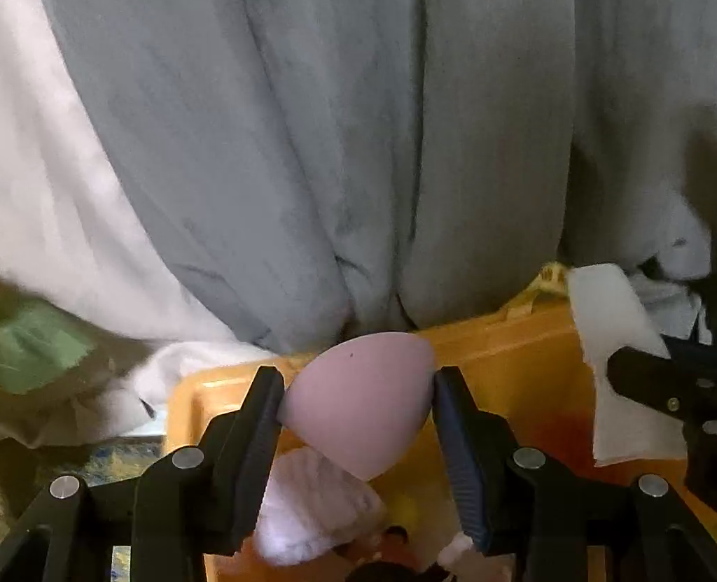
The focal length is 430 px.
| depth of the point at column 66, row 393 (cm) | 34.9 |
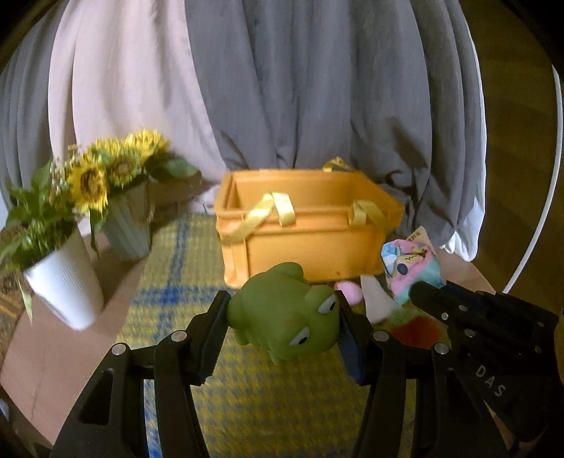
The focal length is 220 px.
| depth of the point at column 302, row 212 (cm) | 28.2 |
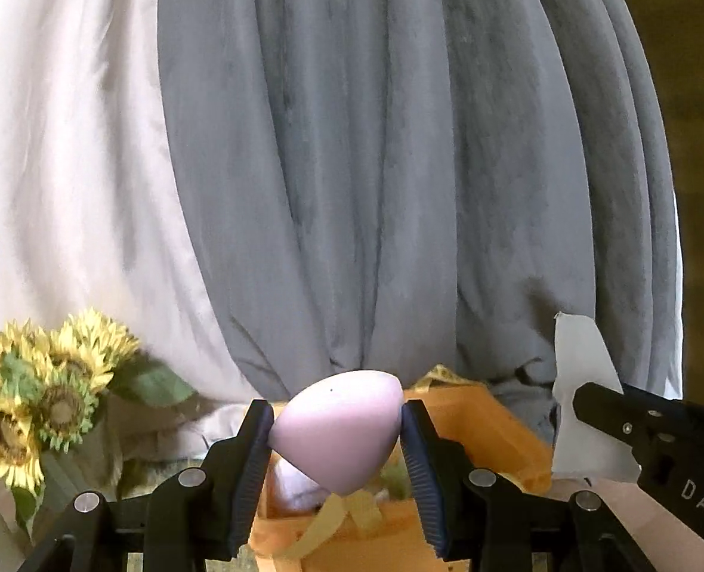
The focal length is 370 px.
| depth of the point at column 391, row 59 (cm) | 37.8 |
